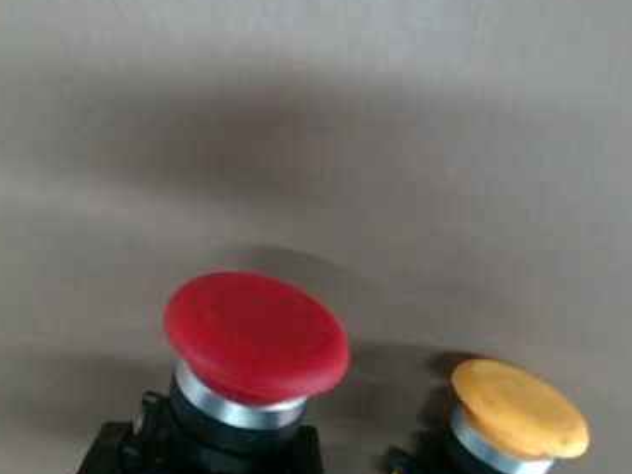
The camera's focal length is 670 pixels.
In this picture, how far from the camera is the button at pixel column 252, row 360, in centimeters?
Around 13.1 centimeters.
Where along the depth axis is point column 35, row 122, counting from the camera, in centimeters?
About 18.4 centimeters from the camera.
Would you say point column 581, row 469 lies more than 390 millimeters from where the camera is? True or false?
False.
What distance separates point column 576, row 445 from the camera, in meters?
Depth: 0.187 meters.
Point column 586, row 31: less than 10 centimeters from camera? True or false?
False.
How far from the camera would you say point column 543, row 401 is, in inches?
Point column 543, row 401 sits about 7.9 inches away.
